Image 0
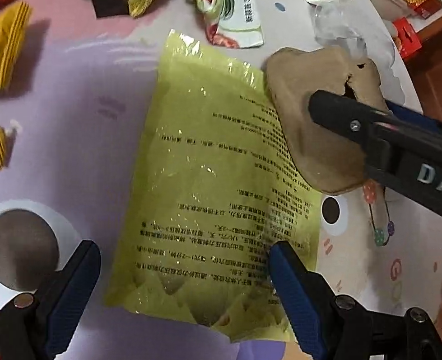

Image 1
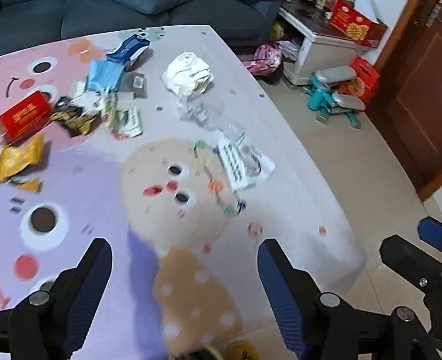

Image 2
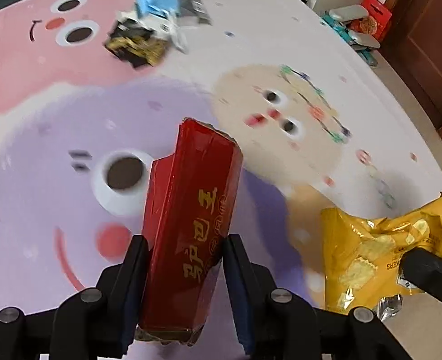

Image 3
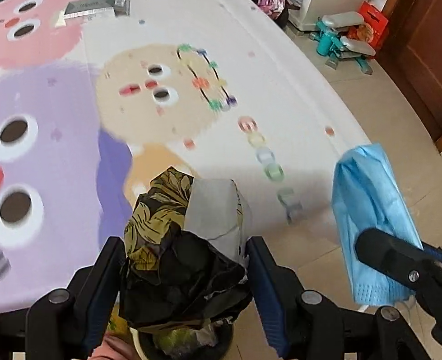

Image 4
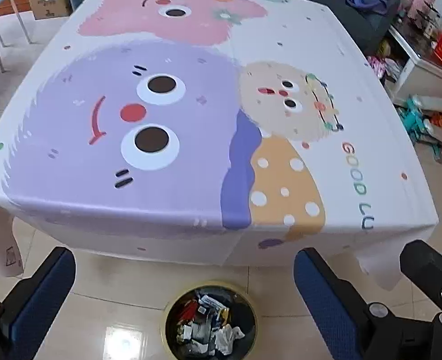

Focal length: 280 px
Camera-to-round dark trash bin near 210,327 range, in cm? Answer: Approximately 66.7 cm.
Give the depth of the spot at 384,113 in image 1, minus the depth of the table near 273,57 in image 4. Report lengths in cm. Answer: 139.2 cm.
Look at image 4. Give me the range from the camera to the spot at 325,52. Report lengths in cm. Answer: Approximately 48.5 cm.
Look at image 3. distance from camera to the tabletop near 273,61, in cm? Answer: Approximately 36.1 cm.
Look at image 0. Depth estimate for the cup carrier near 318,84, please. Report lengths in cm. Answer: Approximately 14.1 cm.
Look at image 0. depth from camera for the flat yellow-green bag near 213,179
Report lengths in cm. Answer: Approximately 11.8 cm.
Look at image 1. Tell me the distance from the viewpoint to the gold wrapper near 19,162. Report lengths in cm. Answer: Approximately 31.0 cm.
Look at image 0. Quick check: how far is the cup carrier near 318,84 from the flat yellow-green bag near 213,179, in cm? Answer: Approximately 8.0 cm.
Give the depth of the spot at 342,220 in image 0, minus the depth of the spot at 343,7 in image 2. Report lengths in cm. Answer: -122.6 cm.
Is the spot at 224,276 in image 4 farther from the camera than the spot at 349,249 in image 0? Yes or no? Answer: Yes.
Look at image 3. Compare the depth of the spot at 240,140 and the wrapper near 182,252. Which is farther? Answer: The spot at 240,140.
